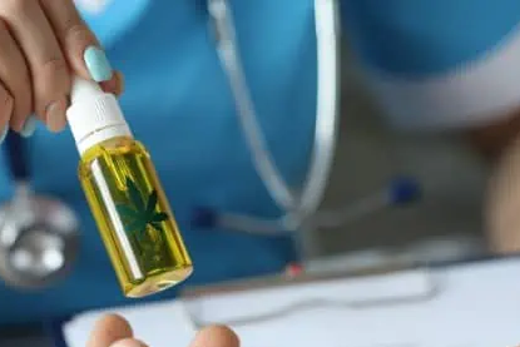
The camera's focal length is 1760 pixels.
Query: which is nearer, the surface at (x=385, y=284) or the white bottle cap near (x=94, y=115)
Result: The white bottle cap near (x=94, y=115)
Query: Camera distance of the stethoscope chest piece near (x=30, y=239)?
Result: 76.8 cm
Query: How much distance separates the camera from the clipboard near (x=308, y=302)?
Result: 75.7 cm
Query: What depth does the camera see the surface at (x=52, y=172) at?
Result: 82.4 cm
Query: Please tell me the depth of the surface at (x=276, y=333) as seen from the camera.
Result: 73.7 cm
